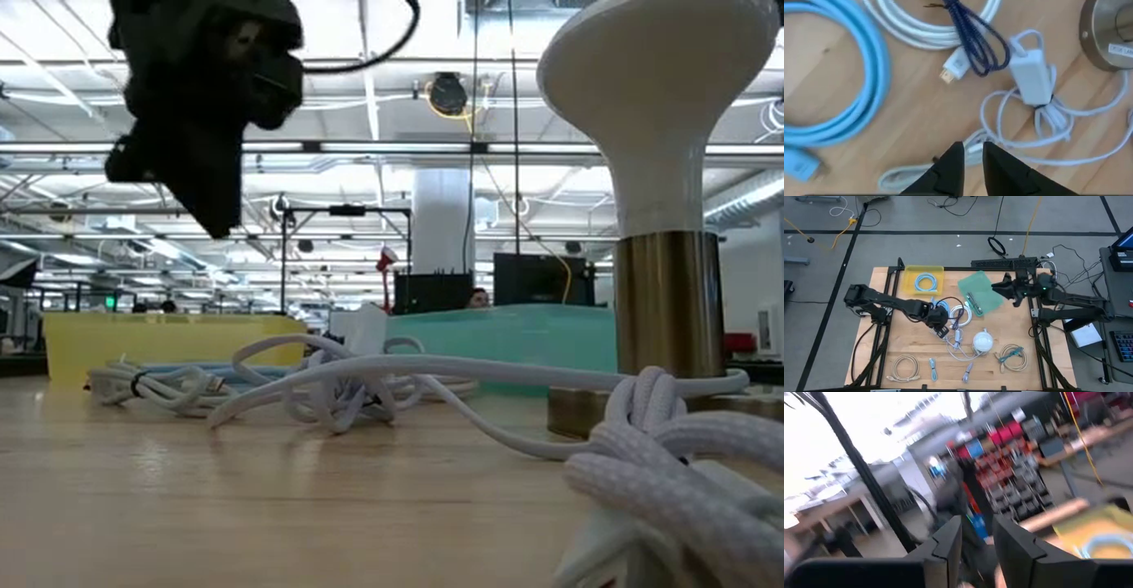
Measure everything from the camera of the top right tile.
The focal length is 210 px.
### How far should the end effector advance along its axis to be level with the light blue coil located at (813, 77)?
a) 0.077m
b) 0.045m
a

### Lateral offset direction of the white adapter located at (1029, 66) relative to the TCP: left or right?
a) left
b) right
b

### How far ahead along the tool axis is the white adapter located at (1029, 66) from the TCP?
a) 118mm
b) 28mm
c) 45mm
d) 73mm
d

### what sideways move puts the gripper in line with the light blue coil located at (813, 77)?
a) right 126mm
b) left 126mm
b

